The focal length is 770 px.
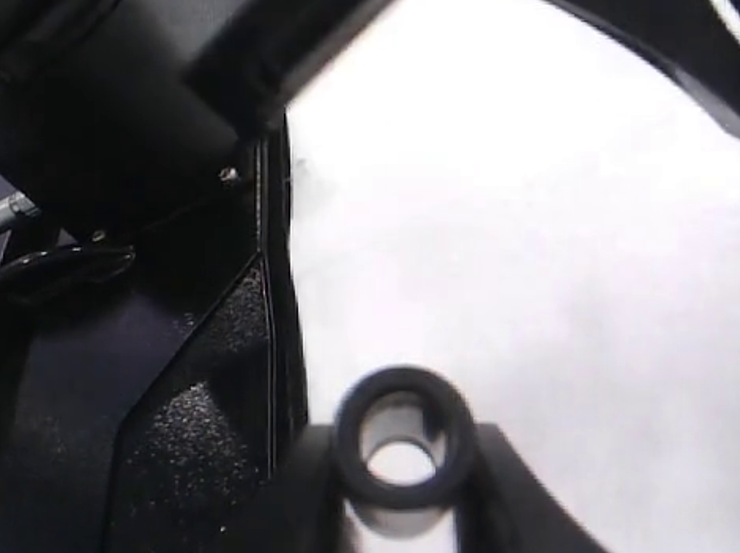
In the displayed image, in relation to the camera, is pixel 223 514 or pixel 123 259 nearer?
pixel 223 514

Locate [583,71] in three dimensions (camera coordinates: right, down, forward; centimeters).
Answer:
(8.6, -8.3, 30.9)

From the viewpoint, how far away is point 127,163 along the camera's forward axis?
1.123 feet

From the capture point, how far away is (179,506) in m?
0.263

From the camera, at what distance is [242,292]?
1.031 feet

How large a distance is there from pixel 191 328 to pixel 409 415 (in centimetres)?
21.5

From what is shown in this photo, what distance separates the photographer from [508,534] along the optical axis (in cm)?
8.5

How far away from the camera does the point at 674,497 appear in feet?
0.636

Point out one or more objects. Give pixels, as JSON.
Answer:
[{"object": "black sleeve", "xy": [401, 445]}]

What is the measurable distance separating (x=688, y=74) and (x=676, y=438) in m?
0.102

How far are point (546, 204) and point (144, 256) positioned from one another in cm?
18.9

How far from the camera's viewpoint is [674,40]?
0.137 metres

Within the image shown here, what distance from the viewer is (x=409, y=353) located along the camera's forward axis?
0.262 meters

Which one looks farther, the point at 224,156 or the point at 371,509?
the point at 224,156

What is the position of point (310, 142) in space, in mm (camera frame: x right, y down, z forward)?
(-29, -64, 370)

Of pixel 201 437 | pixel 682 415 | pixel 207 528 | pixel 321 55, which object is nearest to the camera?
pixel 321 55

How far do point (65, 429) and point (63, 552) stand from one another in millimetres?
55

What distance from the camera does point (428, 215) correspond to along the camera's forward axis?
0.986 feet
